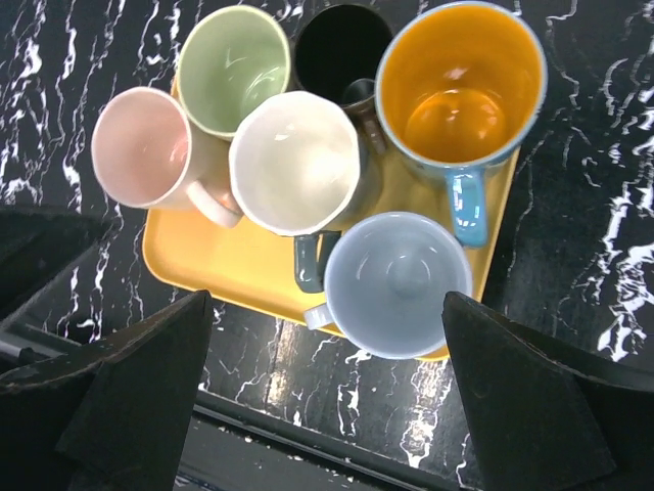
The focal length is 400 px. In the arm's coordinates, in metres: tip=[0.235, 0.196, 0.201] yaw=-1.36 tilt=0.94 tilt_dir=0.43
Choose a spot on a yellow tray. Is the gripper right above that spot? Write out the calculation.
Yellow tray: at (241, 263)
Spot straight below the gripper: (392, 282)
Error right in the image ~ -0.141 m
Error up in the image ~ 0.017 m
Image right, in the arm's axes = (cos(yaw), sin(yaw)) = (cos(-1.36), sin(-1.36)) = (0.209, -0.978)
Image up, in the arm's axes = (-sin(yaw), cos(yaw)) = (0.978, 0.209)
Move = error right * image right + error up * image up = -0.141 * (0.209, -0.978) + 0.017 * (0.978, 0.209) = (-0.013, 0.141) m
Target = tip + move = (0.235, 0.196) + (-0.013, 0.141) = (0.222, 0.337) m
Length of the move = sqrt((-0.013)**2 + 0.141**2) = 0.142 m
Lined up (within 0.02 m)? 0.142 >= 0.02, so no
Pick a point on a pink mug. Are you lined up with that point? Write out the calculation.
Pink mug: at (155, 161)
Spot straight below the gripper: (392, 282)
Error right in the image ~ -0.204 m
Error up in the image ~ 0.107 m
Image right, in the arm's axes = (cos(yaw), sin(yaw)) = (cos(-1.36), sin(-1.36)) = (0.209, -0.978)
Image up, in the arm's axes = (-sin(yaw), cos(yaw)) = (0.978, 0.209)
Move = error right * image right + error up * image up = -0.204 * (0.209, -0.978) + 0.107 * (0.978, 0.209) = (0.062, 0.222) m
Target = tip + move = (0.235, 0.196) + (0.062, 0.222) = (0.297, 0.418) m
Length of the move = sqrt(0.062**2 + 0.222**2) = 0.230 m
Lined up (within 0.02 m)? 0.230 >= 0.02, so no
